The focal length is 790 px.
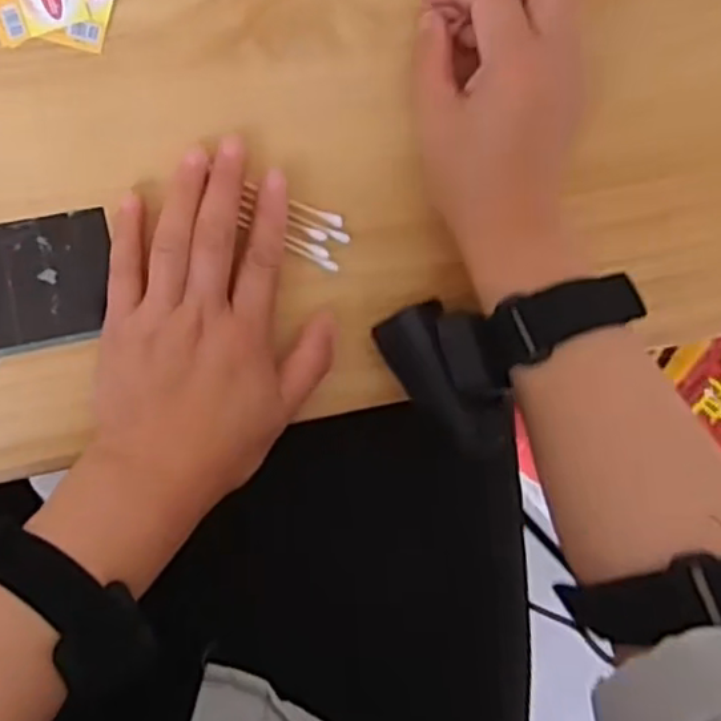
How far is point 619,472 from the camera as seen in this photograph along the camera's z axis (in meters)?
0.320

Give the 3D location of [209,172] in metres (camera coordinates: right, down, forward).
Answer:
(-0.069, -0.087, 0.349)

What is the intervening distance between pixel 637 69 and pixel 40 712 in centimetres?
37.2

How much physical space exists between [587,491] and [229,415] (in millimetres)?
145

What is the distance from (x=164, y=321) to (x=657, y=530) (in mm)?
206

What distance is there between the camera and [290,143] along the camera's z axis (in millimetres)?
367

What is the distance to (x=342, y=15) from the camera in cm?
36.1

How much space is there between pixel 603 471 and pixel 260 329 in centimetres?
14.8

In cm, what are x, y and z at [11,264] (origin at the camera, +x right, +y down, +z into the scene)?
(-16.2, -4.4, 34.7)

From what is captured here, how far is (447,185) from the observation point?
0.354 meters

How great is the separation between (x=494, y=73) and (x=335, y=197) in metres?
0.092

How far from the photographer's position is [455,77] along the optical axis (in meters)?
0.356

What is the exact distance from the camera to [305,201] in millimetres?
373

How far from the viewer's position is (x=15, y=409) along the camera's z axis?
0.364 meters

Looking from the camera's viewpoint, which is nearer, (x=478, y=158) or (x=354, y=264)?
(x=478, y=158)

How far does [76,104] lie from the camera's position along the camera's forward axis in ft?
1.121

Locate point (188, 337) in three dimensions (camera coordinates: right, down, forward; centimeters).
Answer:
(-7.7, -1.1, 34.6)

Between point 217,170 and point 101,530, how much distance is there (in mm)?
160

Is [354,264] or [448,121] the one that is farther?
[354,264]

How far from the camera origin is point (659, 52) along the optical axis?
38.9 centimetres
